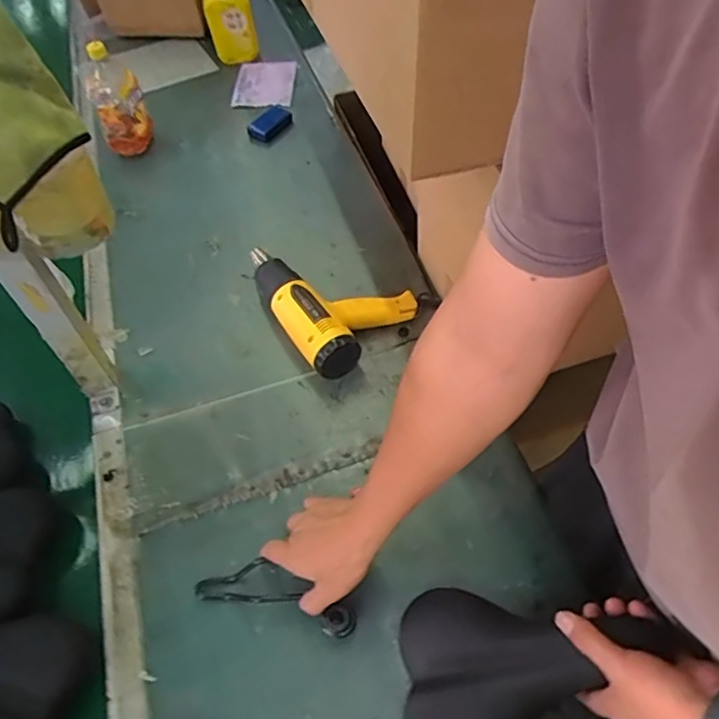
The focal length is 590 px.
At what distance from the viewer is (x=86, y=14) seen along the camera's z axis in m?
1.907

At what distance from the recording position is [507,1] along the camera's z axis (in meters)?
0.463

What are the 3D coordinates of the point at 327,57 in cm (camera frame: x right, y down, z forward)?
(-10.5, -99.1, 191.4)

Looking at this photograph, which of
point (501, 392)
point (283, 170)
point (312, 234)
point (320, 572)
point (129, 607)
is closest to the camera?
point (501, 392)

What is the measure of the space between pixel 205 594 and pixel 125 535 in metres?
0.132

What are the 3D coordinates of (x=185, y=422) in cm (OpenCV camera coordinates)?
(-24.3, 8.7, 83.8)

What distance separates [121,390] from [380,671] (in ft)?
1.687

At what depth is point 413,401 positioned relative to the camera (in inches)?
19.13

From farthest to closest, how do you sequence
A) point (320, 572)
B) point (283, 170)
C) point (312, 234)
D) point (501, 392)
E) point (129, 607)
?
point (283, 170) > point (312, 234) > point (129, 607) > point (320, 572) > point (501, 392)

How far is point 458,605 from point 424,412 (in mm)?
266

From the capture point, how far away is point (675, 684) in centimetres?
44.1

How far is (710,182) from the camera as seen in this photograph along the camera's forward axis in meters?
0.234

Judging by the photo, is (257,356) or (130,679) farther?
(257,356)

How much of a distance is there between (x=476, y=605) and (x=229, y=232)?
2.450ft

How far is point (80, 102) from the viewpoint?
144.0cm

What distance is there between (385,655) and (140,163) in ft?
3.555

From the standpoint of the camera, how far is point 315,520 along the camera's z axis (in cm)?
64.8

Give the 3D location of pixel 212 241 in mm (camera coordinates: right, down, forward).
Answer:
(-260, -210, 1054)

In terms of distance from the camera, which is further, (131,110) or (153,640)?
(131,110)

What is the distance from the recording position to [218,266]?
102.5 cm

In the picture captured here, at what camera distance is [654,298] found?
322 mm

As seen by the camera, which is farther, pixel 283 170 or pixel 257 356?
pixel 283 170

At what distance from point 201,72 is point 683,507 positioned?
4.914 feet
